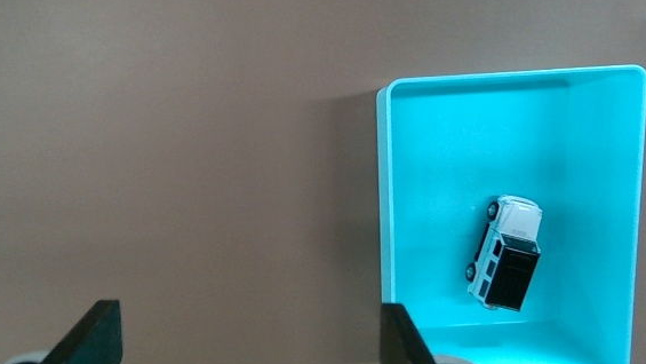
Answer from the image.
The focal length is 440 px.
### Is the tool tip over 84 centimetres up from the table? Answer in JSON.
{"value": false}

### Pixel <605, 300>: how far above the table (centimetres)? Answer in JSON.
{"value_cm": 6.2}

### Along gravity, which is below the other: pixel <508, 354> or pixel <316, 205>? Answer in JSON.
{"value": "pixel <316, 205>"}

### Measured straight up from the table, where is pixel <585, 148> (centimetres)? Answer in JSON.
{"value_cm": 2.5}

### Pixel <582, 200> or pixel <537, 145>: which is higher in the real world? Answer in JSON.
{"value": "pixel <582, 200>"}

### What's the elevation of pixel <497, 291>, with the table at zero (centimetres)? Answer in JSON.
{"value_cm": 4.8}

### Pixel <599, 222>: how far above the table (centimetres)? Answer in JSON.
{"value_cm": 4.9}

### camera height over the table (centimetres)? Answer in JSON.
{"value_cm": 51.2}

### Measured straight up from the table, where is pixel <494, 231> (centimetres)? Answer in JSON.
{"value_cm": 2.3}

